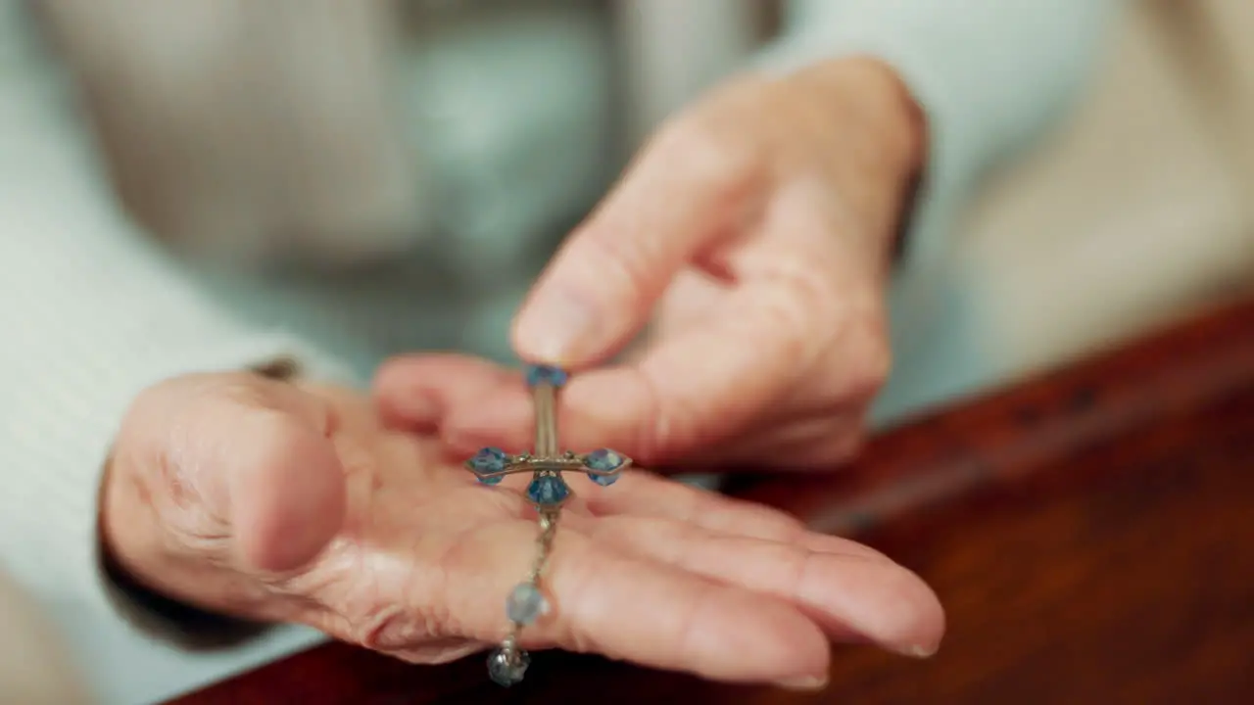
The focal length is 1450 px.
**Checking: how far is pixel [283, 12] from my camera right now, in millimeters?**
about 437 millimetres

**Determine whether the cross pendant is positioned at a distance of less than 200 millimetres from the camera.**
nope

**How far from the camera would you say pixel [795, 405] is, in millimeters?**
about 336 millimetres

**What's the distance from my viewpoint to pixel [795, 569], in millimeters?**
about 255 millimetres

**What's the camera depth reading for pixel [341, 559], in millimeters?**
about 263 millimetres

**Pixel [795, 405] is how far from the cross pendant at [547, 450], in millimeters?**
about 65 millimetres

